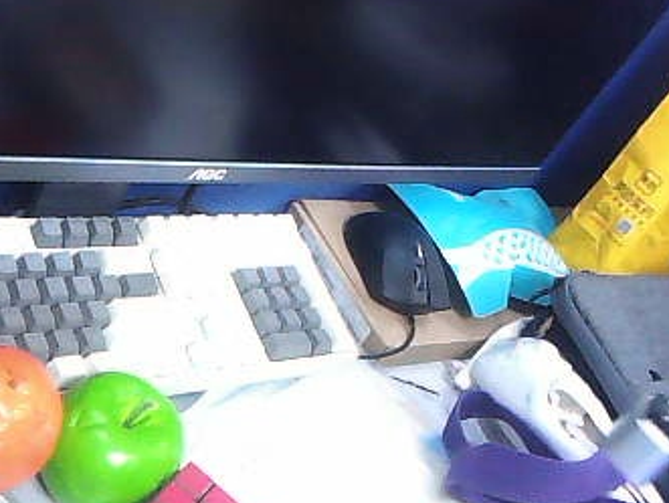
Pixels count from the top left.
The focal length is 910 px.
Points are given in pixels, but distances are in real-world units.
Give an estimate of the distance between the spot at pixel 245,368 and the spot at pixel 522,19.
about 28.3 cm

From this vantage point, how far off is the spot at pixel 546,63?
about 60.9 cm

closer to camera: the spot at pixel 376,211 or the spot at pixel 245,368?
the spot at pixel 245,368

What is the Euclidean distance between the spot at pixel 126,293 and the spot at pixel 100,17?
about 24.8 cm

the depth at the spot at pixel 522,19?
about 55.6 cm

How far away does the spot at pixel 100,17 sit from the point where this was shot?
about 38.7 cm

Please report the distance between the lens and the spot at pixel 227,334.
about 62.6 cm

I'm checking: the spot at pixel 126,293 further than 80 cm from the camera? Write 1 for yes and 0 for no.
0

